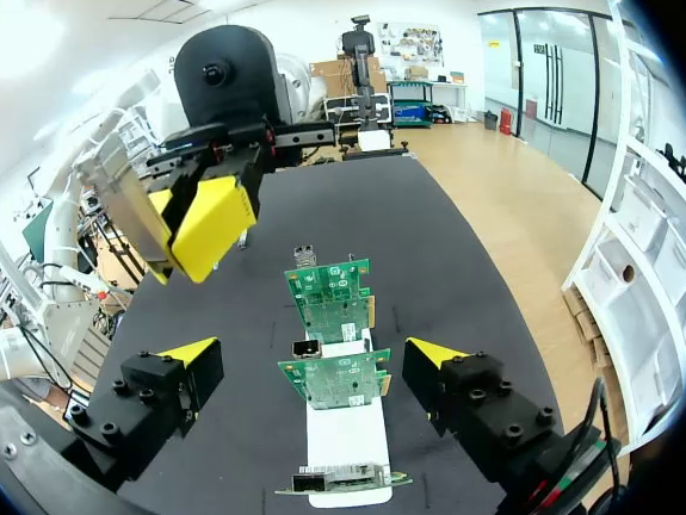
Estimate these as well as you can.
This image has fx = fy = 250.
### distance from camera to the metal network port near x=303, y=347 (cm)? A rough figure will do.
13 centimeters.

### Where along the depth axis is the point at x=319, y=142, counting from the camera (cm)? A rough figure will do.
14 centimeters.

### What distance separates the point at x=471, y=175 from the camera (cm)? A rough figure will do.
205 centimeters.

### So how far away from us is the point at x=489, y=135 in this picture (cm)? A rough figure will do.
295 centimeters.

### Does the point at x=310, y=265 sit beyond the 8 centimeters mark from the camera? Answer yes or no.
Yes.

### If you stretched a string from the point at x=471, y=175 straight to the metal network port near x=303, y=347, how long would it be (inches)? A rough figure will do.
95 inches.

